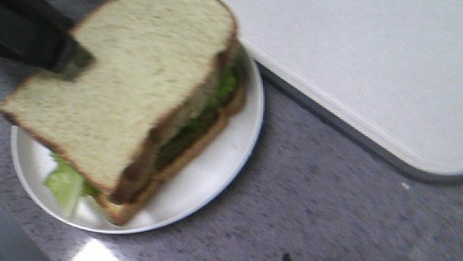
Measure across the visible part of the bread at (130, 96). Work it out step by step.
Real size ≈ 13.8 cm
Endpoints: (67, 161), (222, 4)
Size in the image = √((222 − 67)² + (161 − 4)²) = 221 px
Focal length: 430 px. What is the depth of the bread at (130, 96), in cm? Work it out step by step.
Distance = focal length × real size ÷ size in the image = 430 × 13.8 ÷ 221 = 26.9 cm
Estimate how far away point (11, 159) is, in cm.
34.3
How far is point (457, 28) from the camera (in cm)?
30.8
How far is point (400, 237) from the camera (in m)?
0.272
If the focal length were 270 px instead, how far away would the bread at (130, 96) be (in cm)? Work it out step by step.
Distance = focal length × real size ÷ size in the image = 270 × 13.8 ÷ 221 = 16.9 cm
